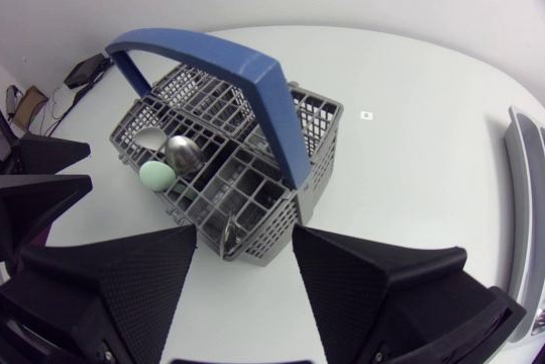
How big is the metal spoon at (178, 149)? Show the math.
Actual span ~ 3.3 cm
Edges: (169, 138), (196, 171)
Span in the image = sqrt((196 - 169)**2 + (171 - 138)**2) = 43 px
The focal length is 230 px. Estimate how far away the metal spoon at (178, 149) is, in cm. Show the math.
Distance = focal length * actual span / span in the image = 230 * 3.3 / 43 = 17.7 cm
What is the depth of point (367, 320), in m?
0.050
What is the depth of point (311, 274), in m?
0.093
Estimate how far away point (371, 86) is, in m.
0.316
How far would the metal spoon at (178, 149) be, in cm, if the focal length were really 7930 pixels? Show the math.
Distance = focal length * actual span / span in the image = 7930 * 3.3 / 43 = 608.6 cm
